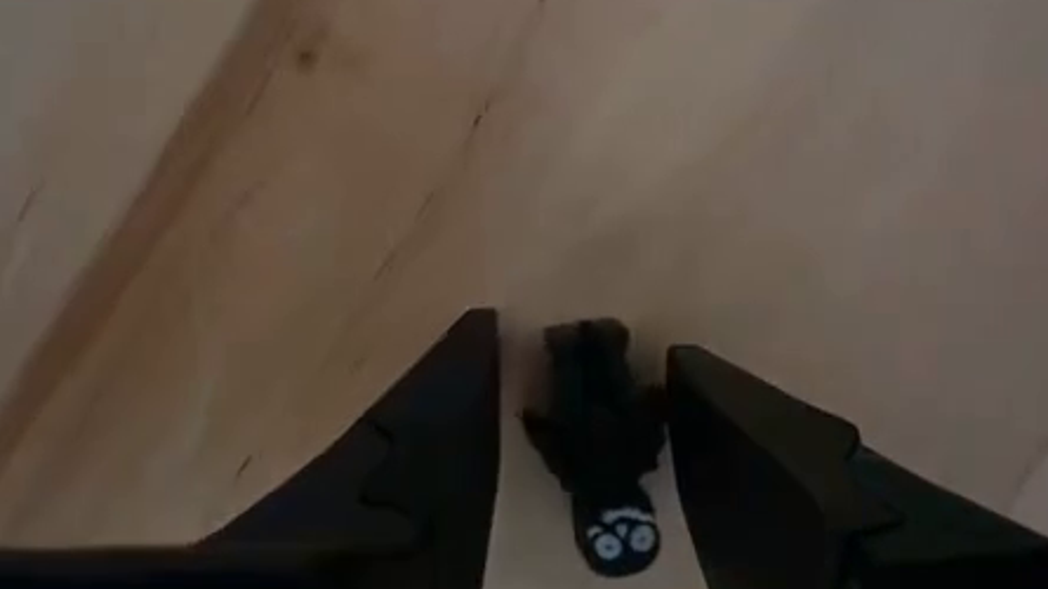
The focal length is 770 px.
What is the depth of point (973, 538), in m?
0.056
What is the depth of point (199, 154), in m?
0.102
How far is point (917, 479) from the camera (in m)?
0.066
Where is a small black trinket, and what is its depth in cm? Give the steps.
Pixel: (592, 448)
Endpoints: (593, 321), (593, 571)
Apparent size = 571 − 321 = 250 px
Actual size ≈ 3.5 cm
Depth = focal length × actual size / apparent size = 770 × 3.5 / 250 = 10.8 cm
